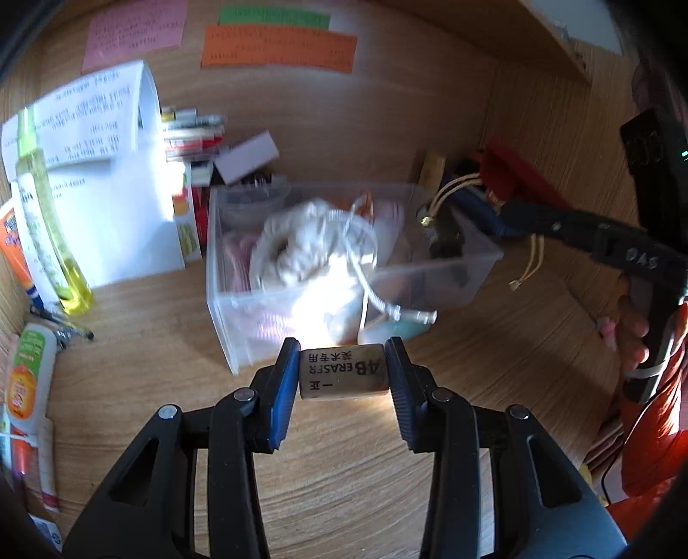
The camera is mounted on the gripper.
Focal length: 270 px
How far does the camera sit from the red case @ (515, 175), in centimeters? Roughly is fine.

13 centimeters

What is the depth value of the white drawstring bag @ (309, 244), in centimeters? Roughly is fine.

13 centimeters

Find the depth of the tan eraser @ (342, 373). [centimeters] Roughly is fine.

11 centimeters

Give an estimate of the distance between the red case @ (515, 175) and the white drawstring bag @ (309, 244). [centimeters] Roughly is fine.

13 centimeters

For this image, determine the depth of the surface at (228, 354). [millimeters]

162 millimeters

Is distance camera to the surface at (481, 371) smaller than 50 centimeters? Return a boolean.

True

